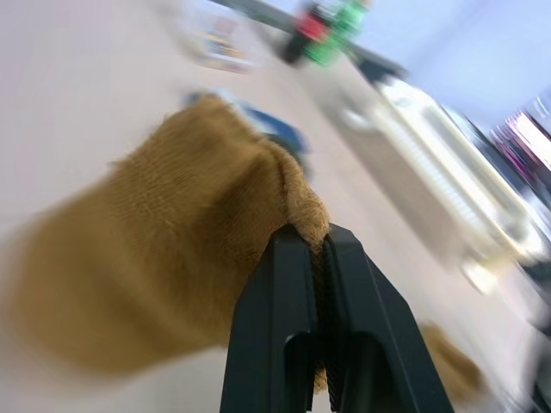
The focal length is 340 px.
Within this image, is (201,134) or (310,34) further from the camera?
(310,34)

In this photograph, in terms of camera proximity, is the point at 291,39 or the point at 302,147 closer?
the point at 302,147

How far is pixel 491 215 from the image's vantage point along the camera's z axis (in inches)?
18.88

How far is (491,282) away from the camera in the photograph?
603mm

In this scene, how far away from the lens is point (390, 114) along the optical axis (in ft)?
1.784

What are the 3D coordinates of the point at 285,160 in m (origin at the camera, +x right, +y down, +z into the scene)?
(0.003, -0.013, 0.097)

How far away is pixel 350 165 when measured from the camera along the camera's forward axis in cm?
55.0

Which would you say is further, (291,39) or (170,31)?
(291,39)

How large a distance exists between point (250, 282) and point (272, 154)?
44 millimetres

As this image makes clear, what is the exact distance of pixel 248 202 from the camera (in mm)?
98

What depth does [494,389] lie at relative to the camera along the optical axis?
422 mm

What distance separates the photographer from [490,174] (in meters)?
0.630

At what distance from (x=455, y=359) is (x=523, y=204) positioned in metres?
0.345

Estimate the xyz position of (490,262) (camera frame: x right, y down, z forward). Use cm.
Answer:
(38.4, 9.9, 59.9)

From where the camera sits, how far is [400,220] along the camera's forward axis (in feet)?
1.775

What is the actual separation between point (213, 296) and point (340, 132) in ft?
1.777

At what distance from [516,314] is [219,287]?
2.236ft
